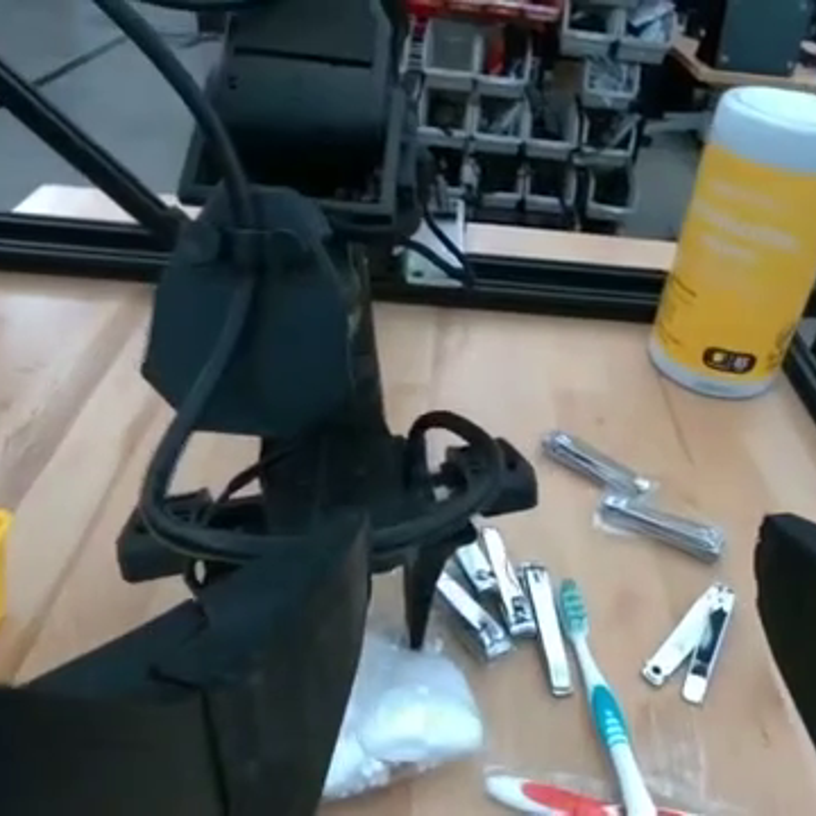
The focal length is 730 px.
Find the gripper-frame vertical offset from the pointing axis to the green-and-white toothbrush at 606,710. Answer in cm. 19.7 down
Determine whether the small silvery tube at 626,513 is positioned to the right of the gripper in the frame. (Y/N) Y
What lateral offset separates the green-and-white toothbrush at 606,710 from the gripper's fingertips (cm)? 4.5 right
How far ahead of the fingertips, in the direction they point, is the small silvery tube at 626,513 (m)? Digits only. 0.316
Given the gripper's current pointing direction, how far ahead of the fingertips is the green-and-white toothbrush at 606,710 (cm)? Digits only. 17.6
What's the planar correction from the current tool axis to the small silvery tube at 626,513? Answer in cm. 7.7 right, then 16.8 down
